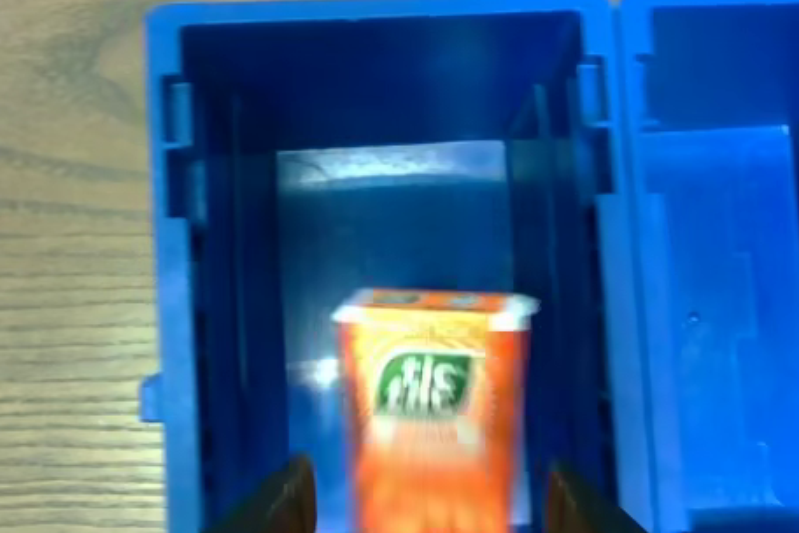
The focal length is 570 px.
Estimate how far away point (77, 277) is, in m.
0.20
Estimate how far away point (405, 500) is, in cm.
14.8
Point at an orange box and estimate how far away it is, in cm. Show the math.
Pixel: (433, 425)
Edge pixels: (347, 434), (518, 447)
Size in the image = √((518 − 347)² + (447 − 434)²) = 171 px
Physical size ≈ 4.5 cm
Depth = focal length × physical size / size in the image = 570 × 4.5 / 171 = 15.0 cm
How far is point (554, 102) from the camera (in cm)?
14.3
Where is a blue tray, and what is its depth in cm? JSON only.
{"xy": [396, 21], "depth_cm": 12.2}
